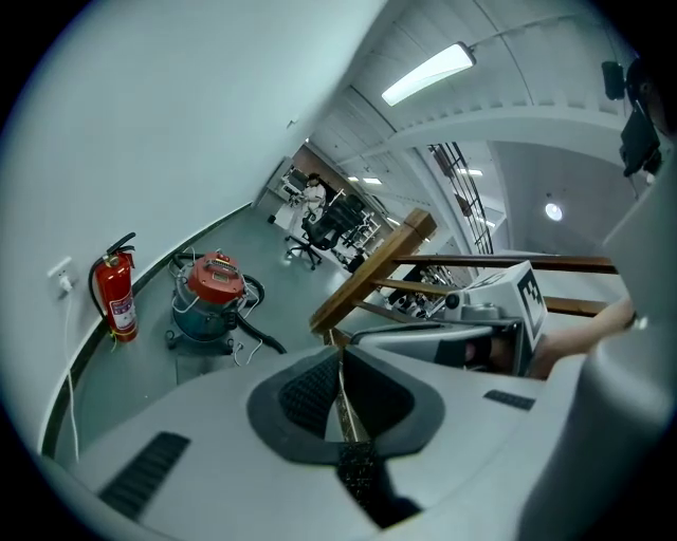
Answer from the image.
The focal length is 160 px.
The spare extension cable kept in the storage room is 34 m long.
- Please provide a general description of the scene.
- The photo is a tilted, wide-angle view of an indoor workspace with pale walls and a smooth floor. Safety and cleaning equipment stands along the wall at the left, while a wooden railing and a forearm beside a white device appear at the right. Office chairs and a seated figure can be seen in the background.
- Which would the camera see as farther away: the vacuum cleaner at (x=215, y=287) or pixel (x=284, y=181)?
- Pixel (x=284, y=181).
- please estimate depth for pixel (x=325, y=294)
- 2.00m.
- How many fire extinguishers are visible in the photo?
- There is one fire extinguisher visible.
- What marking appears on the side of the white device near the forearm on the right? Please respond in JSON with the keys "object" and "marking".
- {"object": "white device", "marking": "black-and-white square marker pattern"}
- Guess how far pixel (x=472, y=208) is from the lens.
- 3.39m.
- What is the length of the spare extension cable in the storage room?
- It is 34 m long.
